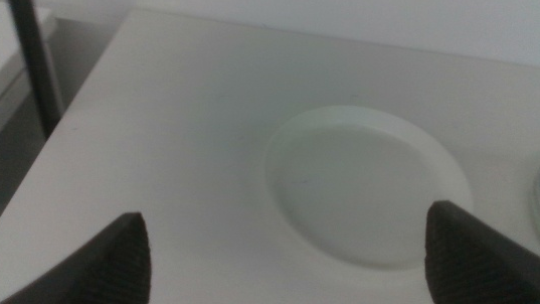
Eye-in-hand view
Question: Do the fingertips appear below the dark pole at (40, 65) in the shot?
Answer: Yes.

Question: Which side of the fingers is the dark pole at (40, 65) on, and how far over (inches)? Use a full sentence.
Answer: The left/right displacement of the dark pole at (40, 65) relative to the tool tip is 8.7 inches left.

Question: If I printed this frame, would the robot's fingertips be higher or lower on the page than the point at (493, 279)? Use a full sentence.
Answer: The robot's fingertips are higher in the frame.

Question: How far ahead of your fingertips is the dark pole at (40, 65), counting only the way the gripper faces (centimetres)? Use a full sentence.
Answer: The forward distance from the fingertips along the approach axis to the dark pole at (40, 65) is 31.6 centimetres.

